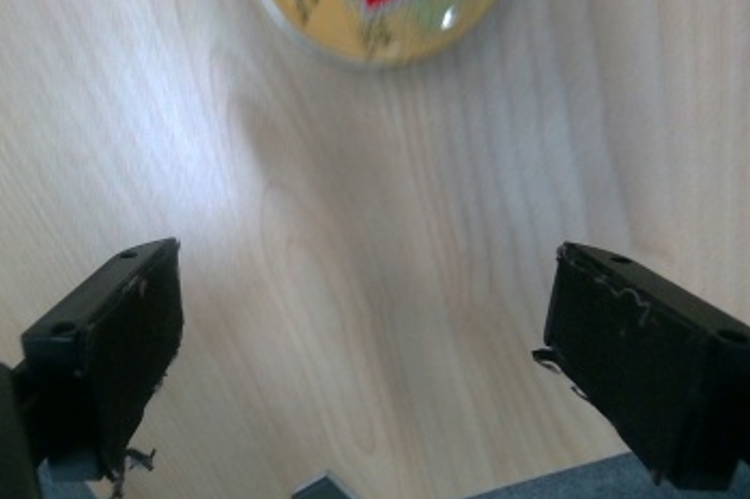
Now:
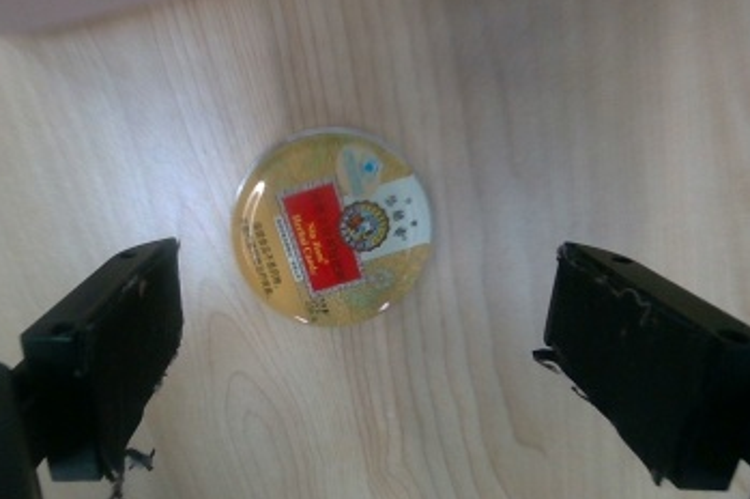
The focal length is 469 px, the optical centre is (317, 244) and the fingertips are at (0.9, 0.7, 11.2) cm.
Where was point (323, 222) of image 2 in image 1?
out of view
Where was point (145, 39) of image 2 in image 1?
out of view
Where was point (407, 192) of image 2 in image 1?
out of view
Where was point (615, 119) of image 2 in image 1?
out of view
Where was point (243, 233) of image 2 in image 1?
out of view
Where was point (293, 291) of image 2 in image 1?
[338, 13]
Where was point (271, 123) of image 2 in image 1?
out of view
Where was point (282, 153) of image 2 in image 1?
out of view
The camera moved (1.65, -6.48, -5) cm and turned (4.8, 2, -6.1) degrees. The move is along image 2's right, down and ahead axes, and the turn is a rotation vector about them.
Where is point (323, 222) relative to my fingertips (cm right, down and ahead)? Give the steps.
Same point in image 1: out of view, so can't triangulate
Depth ≈ 16.3 cm
Right of the camera = (x - centre x) * depth / focal length = (323 - 317) * 16.3 / 469 = 0.2 cm
Down from the camera = (y - centre y) * depth / focal length = (222 - 244) * 16.3 / 469 = -0.8 cm
Offset = (right, down, depth) - fingertips = (0.2, -0.8, 16.3) - (0.9, 0.7, 11.2) = (-0.7, -1.5, 5.1) cm
If I closed now, would that point be between the fingertips? no
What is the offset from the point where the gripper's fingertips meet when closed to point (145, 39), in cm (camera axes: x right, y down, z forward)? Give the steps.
Same point in image 1: out of view, so can't triangulate
Depth ≈ 16.6 cm
Right of the camera = (x - centre x) * depth / focal length = (145 - 317) * 16.6 / 469 = -6.1 cm
Down from the camera = (y - centre y) * depth / focal length = (39 - 244) * 16.6 / 469 = -7.3 cm
Offset = (right, down, depth) - fingertips = (-6.1, -7.3, 16.6) - (0.9, 0.7, 11.2) = (-7.0, -8.0, 5.4) cm
If I closed now, would that point be between the fingertips? no
